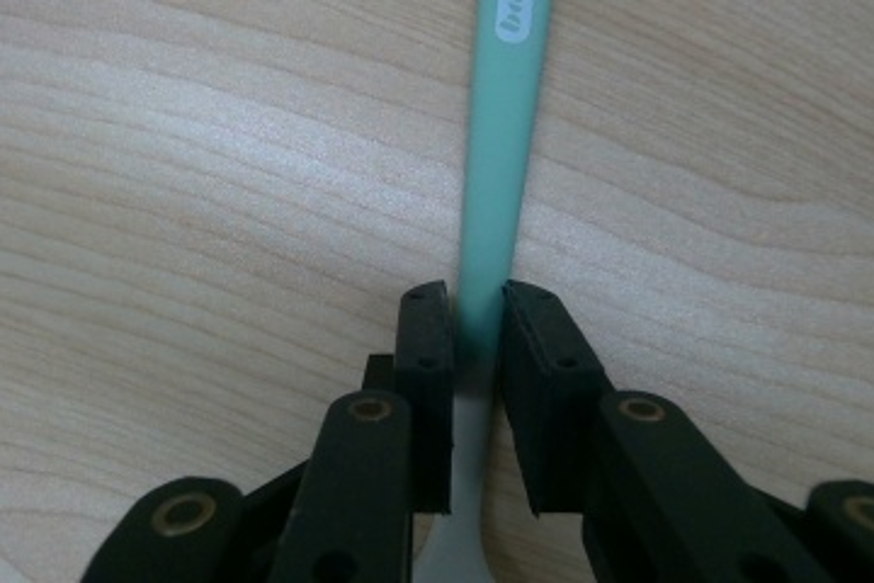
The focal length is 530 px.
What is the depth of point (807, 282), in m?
0.112
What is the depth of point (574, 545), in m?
0.113
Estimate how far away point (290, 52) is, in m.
0.114
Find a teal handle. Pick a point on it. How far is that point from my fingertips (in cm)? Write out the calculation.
Where the fingertips would meet: at (472, 321), depth ~ 11.2 cm
Teal handle: at (513, 30), depth ~ 9.1 cm
Forward = object depth - fingertip depth = 9.1 - 11.2 = -2.1 cm
Right of the fingertips ~ 0.5 cm
Down from the fingertips ~ -5.2 cm
Straight-line distance = sqrt(forward**2 + right**2 + down**2) = sqrt((-2.1)**2 + 0.5**2 + (-5.2)**2) = 5.6 cm
